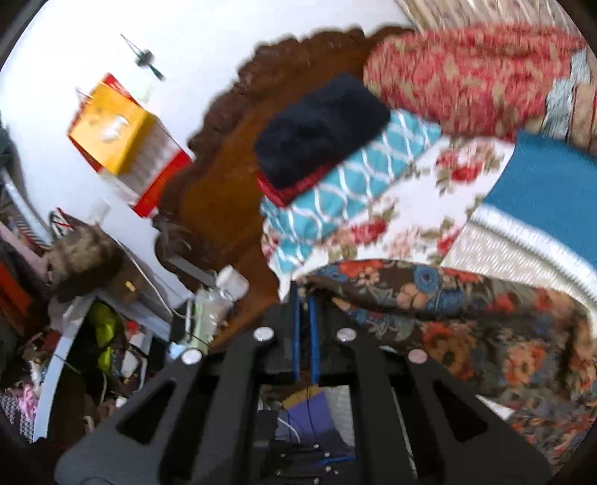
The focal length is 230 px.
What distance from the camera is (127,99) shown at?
65.8cm

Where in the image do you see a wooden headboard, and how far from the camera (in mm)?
[231, 175], 920 mm

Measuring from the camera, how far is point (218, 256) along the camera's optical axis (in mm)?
1058

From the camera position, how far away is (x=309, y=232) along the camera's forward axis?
686mm

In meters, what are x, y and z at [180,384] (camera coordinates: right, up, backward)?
(-0.035, -0.042, -0.051)

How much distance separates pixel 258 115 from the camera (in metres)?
0.829

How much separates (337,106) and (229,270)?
0.681 m

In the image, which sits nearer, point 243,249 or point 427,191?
point 427,191

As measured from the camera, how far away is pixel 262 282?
0.856 meters

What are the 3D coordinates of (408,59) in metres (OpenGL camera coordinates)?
(0.408, 0.684, -0.595)

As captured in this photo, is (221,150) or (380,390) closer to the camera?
(380,390)

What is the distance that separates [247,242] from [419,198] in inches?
30.01

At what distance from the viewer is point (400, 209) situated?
1.820 ft

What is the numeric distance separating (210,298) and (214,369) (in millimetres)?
875

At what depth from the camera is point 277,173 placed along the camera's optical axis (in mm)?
717

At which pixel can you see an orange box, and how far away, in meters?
(123, 138), 0.690 meters

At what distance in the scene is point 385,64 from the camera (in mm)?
677

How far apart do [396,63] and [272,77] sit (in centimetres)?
50.5

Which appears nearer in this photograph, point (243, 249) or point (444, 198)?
point (444, 198)
